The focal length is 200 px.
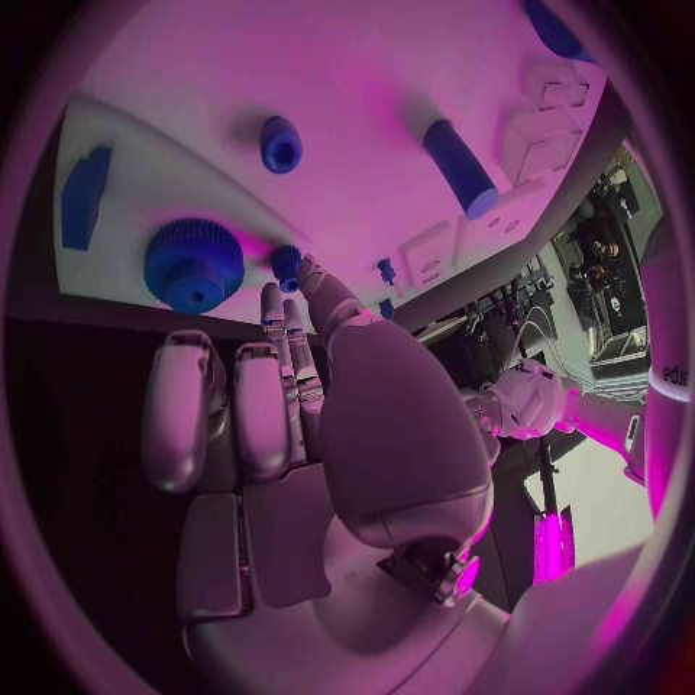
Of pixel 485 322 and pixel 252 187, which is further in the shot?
pixel 485 322

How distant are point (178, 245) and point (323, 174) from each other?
78 mm

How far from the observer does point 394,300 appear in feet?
1.010

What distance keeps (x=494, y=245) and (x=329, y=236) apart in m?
0.256

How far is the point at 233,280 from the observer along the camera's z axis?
112mm

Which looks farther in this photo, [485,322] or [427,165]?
[485,322]

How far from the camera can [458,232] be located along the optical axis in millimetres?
175

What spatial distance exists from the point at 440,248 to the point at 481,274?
0.279 meters

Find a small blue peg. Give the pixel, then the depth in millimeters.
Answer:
[287, 262], 122 millimeters

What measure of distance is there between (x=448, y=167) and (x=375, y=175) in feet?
0.144

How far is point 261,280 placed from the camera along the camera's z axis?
0.476ft

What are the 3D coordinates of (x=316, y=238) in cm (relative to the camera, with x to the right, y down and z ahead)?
(-1.8, -5.9, 12.5)

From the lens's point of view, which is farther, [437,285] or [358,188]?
[437,285]

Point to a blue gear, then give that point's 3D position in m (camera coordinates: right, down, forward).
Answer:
[191, 262], at (-0.079, -0.035, 0.081)

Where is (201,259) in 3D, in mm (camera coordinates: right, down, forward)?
(-76, -37, 85)

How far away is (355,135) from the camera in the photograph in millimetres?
70

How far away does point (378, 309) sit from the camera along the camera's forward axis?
307mm

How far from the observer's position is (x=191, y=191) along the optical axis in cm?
6.4

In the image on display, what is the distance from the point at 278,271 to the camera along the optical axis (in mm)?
124
